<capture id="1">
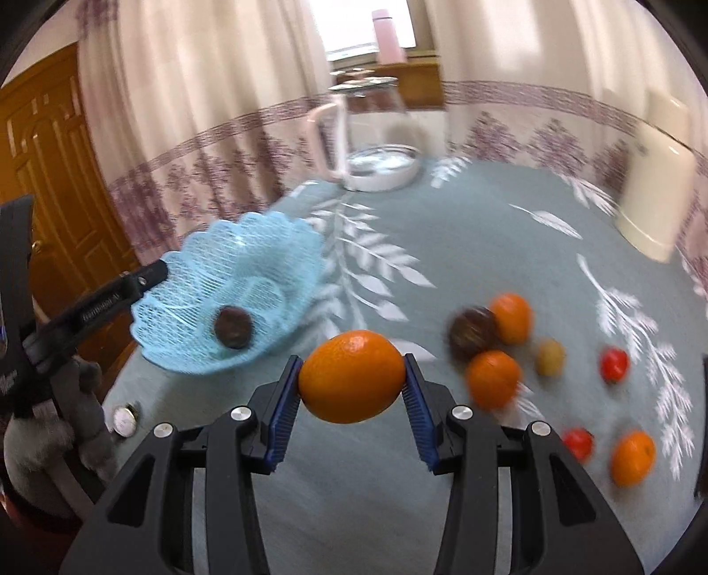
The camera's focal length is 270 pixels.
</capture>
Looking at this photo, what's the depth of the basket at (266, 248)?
about 0.320 m
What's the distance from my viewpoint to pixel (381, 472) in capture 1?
about 0.147 m
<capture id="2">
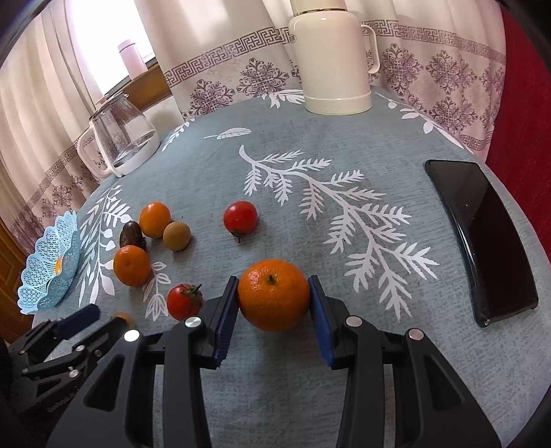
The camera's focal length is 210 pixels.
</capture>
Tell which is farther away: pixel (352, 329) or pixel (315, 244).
pixel (315, 244)
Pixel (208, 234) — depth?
about 0.192 m
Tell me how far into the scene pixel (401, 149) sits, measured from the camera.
about 0.199 m
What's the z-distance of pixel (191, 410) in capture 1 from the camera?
about 0.197 m
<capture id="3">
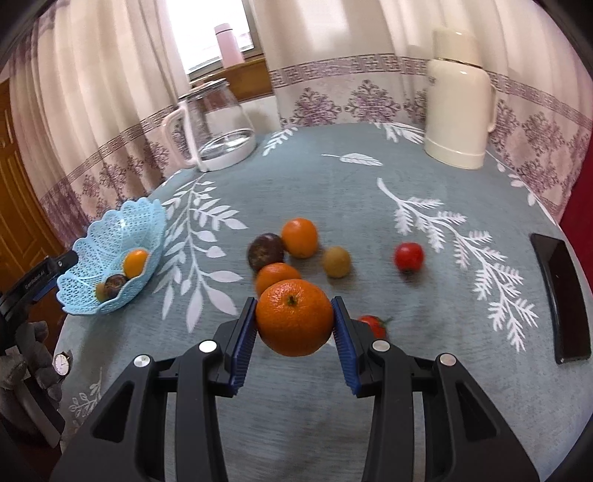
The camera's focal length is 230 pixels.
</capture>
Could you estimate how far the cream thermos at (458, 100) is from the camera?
about 0.230 m
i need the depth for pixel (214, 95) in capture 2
about 0.503 m
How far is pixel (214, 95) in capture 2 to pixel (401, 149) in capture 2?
about 0.521 m
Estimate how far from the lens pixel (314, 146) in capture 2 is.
about 0.239 m
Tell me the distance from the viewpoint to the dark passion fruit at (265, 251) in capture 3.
about 0.213 m
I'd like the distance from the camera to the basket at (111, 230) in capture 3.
about 0.302 m
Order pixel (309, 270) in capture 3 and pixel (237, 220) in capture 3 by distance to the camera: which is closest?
pixel (309, 270) in capture 3
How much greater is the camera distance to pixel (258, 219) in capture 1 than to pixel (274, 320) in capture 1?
about 0.053 m
